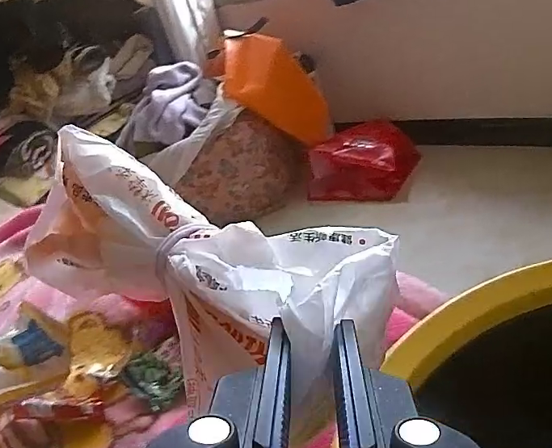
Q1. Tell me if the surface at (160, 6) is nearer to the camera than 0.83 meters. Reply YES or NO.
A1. NO

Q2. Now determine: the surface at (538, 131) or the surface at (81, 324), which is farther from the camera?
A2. I think the surface at (538, 131).

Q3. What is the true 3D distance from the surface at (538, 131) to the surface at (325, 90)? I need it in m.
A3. About 0.77 meters.

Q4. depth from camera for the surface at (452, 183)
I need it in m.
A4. 1.41 meters, roughly.

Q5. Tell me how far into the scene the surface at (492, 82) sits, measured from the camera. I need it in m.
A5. It's roughly 1.36 meters from the lens.

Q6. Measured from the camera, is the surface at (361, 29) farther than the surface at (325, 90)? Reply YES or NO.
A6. NO

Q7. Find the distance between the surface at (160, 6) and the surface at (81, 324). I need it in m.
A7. The distance is about 1.66 meters.

